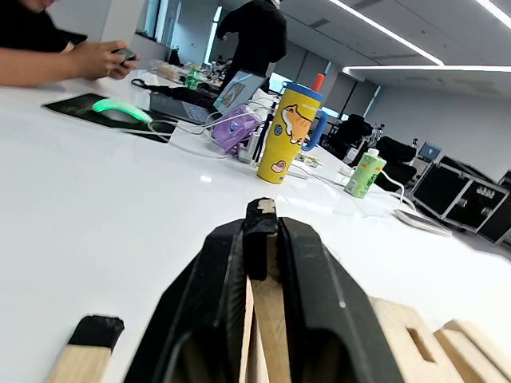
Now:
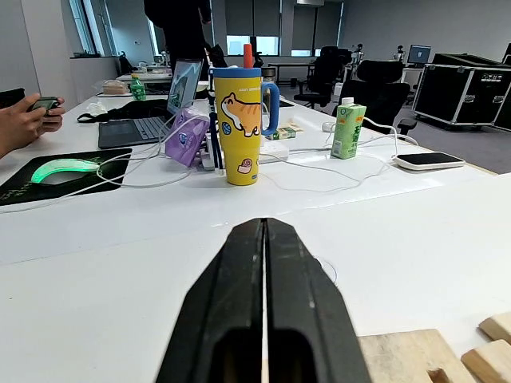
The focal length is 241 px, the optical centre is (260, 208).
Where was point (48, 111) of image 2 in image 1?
[125, 60]
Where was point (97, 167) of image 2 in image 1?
[150, 121]
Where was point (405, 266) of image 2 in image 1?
[393, 278]
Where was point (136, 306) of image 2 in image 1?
[182, 220]
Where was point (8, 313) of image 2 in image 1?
[74, 185]
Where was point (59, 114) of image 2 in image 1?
[129, 68]
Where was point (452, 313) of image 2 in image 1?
[424, 317]
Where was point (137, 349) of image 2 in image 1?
[184, 245]
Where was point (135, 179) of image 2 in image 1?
[180, 143]
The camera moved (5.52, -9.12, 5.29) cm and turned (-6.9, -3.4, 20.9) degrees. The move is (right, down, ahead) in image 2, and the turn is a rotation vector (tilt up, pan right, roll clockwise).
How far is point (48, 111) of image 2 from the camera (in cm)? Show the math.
Match in image 1: (125, 60)
Lens distortion: small
With the camera's turn undone = (125, 60) rotated by (6.9, 3.4, -20.9) degrees = (84, 84)
Shift in x = 84 − 48 = 36 px
Pixels from centre = 84 − 260 = -176 px
Depth = (focal length × move right − pixels from centre × move ahead) ÷ shift = (241 × 5.52 − (-176) × 5.29) ÷ 36 = (1330.32 − (-931.04)) ÷ 36 = 2261.36 ÷ 36 = 62.8 cm
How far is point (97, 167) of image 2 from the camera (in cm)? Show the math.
Match in image 1: (150, 121)
Lens distortion: small
With the camera's turn undone = (150, 121) rotated by (6.9, 3.4, -20.9) degrees = (133, 134)
Shift in x = 133 − 97 = 36 px
Pixels from centre = 133 − 260 = -127 px
Depth = (focal length × move right − pixels from centre × move ahead) ÷ shift = (241 × 5.52 − (-127) × 5.29) ÷ 36 = (1330.32 − (-671.83)) ÷ 36 = 2002.15 ÷ 36 = 55.6 cm
